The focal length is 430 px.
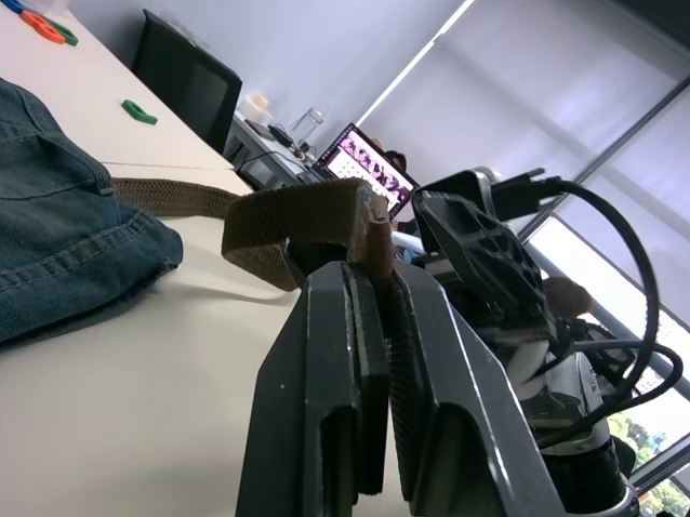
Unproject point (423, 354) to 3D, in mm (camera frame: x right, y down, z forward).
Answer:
(12, 14, 63)

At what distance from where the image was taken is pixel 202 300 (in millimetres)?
318

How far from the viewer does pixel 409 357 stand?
0.213ft

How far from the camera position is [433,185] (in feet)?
0.746

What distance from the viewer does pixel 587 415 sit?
244 mm

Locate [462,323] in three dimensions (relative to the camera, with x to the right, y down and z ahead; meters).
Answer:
(0.019, 0.011, 0.070)

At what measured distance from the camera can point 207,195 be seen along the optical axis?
42.1 centimetres

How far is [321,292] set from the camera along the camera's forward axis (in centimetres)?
7.4

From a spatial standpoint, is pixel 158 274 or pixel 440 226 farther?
pixel 158 274

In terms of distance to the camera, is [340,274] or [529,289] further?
[529,289]

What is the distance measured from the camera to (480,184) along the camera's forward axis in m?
0.219

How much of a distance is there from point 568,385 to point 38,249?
0.293 metres

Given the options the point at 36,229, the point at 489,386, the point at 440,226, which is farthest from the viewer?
the point at 36,229

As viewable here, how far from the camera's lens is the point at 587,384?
0.253 m

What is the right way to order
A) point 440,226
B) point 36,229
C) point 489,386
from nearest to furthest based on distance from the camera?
point 489,386
point 440,226
point 36,229

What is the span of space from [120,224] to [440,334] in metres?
0.266

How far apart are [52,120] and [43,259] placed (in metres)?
0.189

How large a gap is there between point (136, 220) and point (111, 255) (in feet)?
0.180

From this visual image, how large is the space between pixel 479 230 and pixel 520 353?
54 mm

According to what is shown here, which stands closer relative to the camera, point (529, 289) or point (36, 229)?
point (529, 289)

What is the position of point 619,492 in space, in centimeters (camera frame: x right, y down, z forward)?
(18.1, 15.5, 27.9)

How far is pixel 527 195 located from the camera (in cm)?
22.5

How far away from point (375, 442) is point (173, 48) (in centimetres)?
100.2
